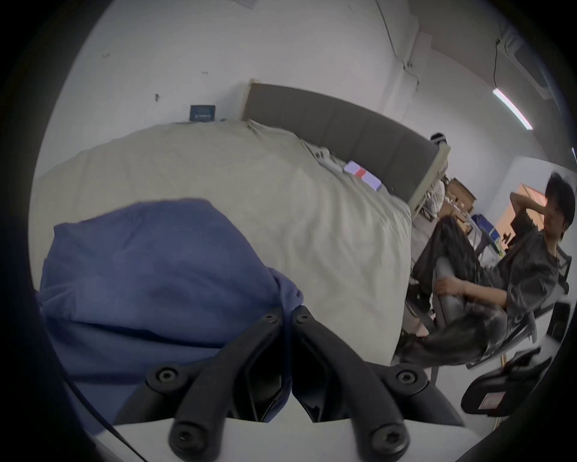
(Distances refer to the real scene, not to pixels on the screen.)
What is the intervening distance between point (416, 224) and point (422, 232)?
0.150 meters

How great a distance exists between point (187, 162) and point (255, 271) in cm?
38.1

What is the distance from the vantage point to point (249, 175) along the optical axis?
0.403 meters

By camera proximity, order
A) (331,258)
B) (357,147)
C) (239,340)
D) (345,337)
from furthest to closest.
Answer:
(357,147) > (331,258) > (345,337) > (239,340)

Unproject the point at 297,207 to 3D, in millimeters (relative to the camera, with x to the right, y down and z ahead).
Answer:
(18, -53, 363)

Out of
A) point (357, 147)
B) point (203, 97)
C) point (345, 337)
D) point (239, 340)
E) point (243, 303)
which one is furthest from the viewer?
point (203, 97)

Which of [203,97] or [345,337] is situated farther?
[203,97]

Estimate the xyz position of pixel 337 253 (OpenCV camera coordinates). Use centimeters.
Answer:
(8.5, 3.9, 29.2)

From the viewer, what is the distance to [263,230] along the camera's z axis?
0.283m

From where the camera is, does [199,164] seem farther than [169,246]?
Yes

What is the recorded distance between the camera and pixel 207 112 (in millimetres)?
833

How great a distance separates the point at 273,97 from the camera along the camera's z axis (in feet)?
2.521

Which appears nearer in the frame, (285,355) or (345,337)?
(285,355)

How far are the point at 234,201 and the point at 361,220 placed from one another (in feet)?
0.992

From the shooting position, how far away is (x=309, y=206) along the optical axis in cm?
37.8

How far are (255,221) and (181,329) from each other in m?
0.209

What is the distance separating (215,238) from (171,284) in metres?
0.075

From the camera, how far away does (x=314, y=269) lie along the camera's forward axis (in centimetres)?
25.3

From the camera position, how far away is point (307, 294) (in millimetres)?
217

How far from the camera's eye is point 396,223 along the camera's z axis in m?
0.459

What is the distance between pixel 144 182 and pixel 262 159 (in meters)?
0.341

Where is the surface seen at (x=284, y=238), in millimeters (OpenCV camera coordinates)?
(-7, 12, 283)

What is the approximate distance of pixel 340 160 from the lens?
677mm
